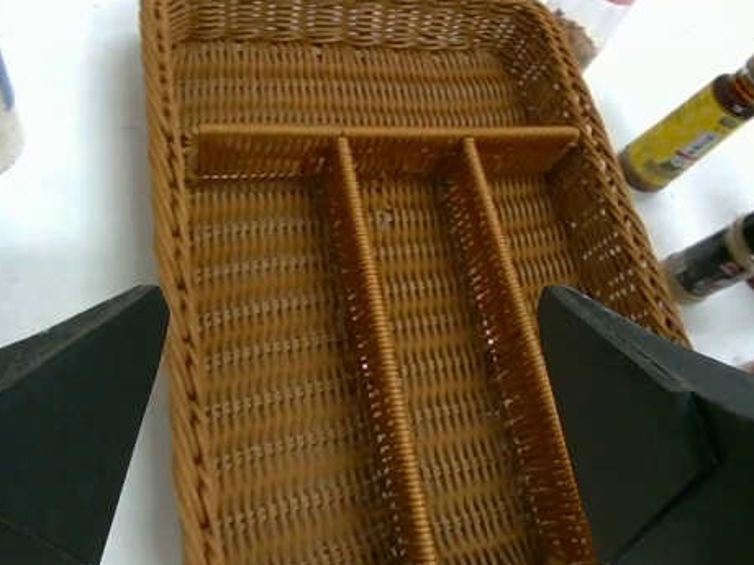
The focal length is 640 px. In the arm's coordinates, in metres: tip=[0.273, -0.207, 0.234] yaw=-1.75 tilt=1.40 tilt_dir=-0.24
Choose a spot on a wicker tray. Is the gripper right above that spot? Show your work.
Wicker tray: pixel (384, 164)
Spot straight below the gripper: (230, 454)
Gap right in the image ≈ 0.075 m
Gap up in the image ≈ 0.178 m
Image right, in the arm's axes = (cos(yaw), sin(yaw)) = (cos(-1.75), sin(-1.75)) = (-0.178, -0.984)
Image up, in the arm's axes = (-sin(yaw), cos(yaw)) = (0.984, -0.178)
Move = gap right × image right + gap up × image up = 0.075 × (-0.178, -0.984) + 0.178 × (0.984, -0.178) = (0.162, -0.105) m
Target = tip + move = (0.273, -0.207) + (0.162, -0.105) = (0.435, -0.312) m
Length of the move = √(0.162² + (-0.105)²) = 0.193 m
Lined up (within 0.02 m)? 0.193 ≥ 0.02, so no
